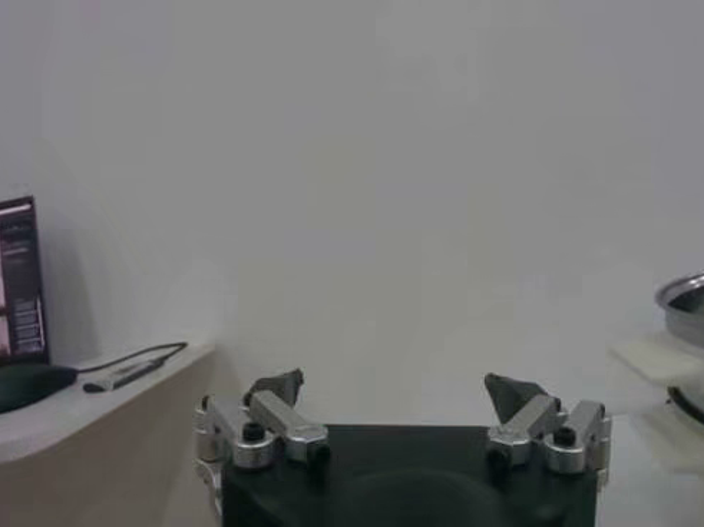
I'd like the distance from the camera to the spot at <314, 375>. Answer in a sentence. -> The z-distance from the camera to the spot at <314, 375> is 70.4cm.
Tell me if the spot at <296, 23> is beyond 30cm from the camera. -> yes
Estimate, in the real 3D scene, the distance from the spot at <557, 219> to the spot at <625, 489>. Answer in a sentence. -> The segment joining the spot at <557, 219> and the spot at <625, 489> has a length of 33.6cm.
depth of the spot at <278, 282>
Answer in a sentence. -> The spot at <278, 282> sits 70.3cm from the camera.
